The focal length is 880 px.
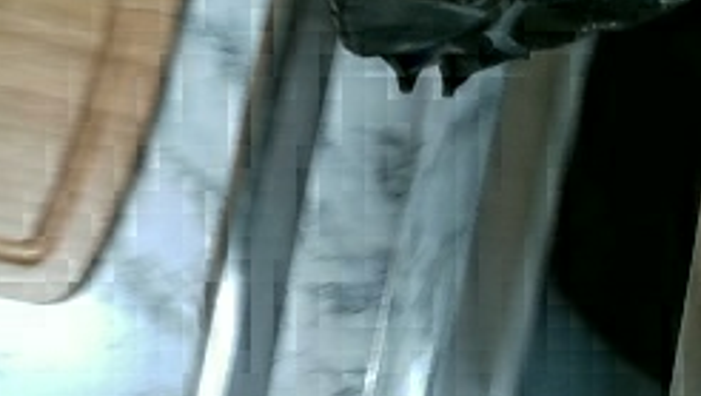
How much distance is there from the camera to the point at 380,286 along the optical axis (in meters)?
0.378

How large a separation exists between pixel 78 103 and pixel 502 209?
170 millimetres

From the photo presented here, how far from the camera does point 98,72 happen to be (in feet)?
1.135

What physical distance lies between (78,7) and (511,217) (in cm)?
18.9

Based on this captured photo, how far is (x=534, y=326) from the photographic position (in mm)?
346

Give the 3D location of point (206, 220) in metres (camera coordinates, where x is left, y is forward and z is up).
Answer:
(0.061, 0.369, -0.010)

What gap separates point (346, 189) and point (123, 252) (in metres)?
0.098

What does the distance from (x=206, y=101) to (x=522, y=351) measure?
6.50 inches

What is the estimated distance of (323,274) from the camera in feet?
1.229

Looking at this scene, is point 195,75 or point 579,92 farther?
point 195,75

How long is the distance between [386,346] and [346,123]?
0.318 ft

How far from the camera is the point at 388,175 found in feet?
1.254

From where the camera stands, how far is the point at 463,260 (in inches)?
13.13

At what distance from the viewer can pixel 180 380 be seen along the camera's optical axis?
361 millimetres

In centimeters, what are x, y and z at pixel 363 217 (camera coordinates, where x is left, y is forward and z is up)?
(-0.5, 38.0, -0.9)

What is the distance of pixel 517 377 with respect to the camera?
344mm

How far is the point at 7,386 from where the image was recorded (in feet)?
1.142

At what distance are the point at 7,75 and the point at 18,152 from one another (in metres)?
0.031

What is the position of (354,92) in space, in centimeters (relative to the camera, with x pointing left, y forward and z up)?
(-0.2, 38.4, 4.6)

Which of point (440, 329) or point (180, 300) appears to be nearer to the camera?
point (440, 329)

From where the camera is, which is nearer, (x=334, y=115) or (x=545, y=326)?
(x=545, y=326)
